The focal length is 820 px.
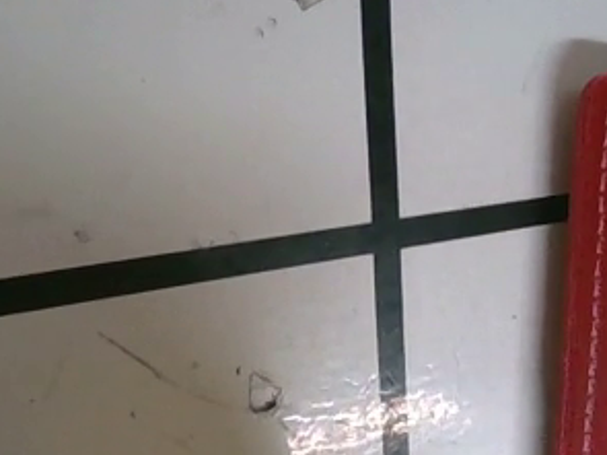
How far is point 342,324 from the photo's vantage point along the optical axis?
0.103 meters

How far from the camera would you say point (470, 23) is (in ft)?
0.339

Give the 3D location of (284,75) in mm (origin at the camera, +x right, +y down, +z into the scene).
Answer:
(-2, -17, 95)

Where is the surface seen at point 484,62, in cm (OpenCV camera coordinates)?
(2.3, -2.1, 10.5)

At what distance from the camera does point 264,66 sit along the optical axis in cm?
9.4

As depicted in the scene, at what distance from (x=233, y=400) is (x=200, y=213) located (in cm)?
2.3

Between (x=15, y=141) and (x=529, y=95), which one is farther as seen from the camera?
(x=529, y=95)

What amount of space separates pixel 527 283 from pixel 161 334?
0.170 ft

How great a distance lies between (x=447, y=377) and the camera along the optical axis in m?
0.111

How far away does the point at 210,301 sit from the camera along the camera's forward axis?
0.316 ft

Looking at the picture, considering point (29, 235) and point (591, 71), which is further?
point (591, 71)

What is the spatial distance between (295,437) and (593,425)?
0.045m

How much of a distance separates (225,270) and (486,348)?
1.59 inches

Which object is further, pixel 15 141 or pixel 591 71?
pixel 591 71

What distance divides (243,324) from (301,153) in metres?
0.021

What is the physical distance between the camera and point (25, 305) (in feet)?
0.291

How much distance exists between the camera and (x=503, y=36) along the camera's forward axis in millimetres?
105

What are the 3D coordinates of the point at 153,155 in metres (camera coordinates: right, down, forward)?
(-0.016, -0.008, 0.091)

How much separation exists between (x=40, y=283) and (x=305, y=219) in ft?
0.100

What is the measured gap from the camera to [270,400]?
10.1cm

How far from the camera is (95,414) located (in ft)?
0.306
